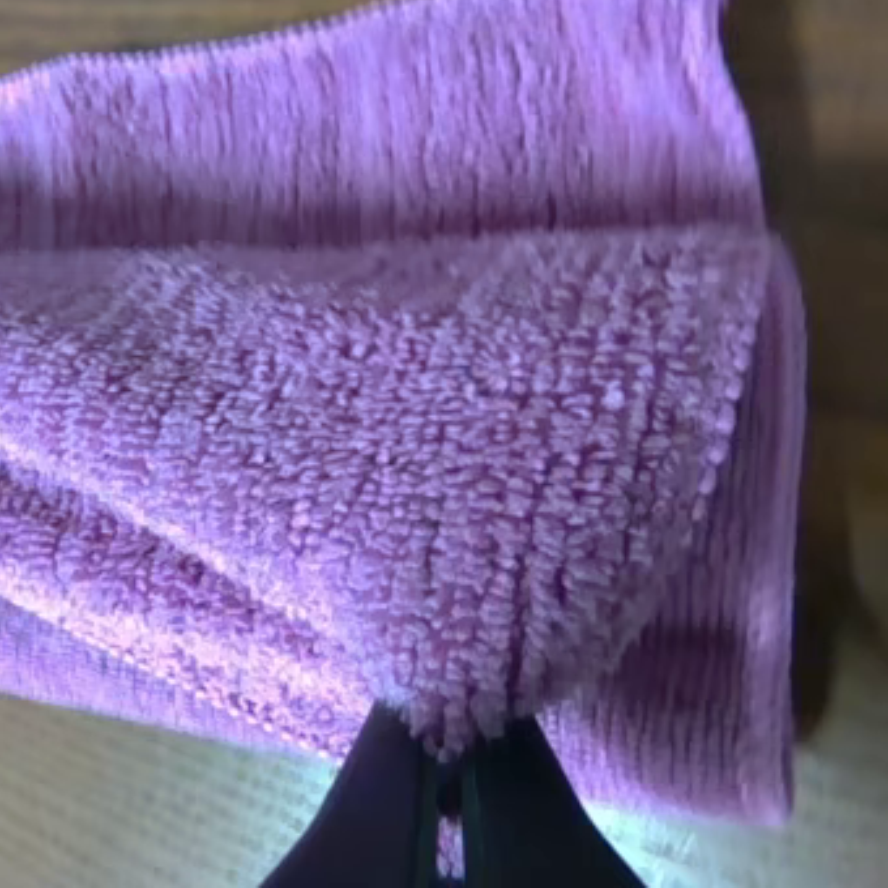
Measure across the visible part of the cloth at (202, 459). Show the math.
Real size ≈ 11.9 cm
Edges: (194, 732), (216, 46)
Apparent size = √((216 - 194)² + (732 - 46)²) = 686 px
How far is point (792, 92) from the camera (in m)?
0.11
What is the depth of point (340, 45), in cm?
13.5
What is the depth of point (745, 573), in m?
0.11
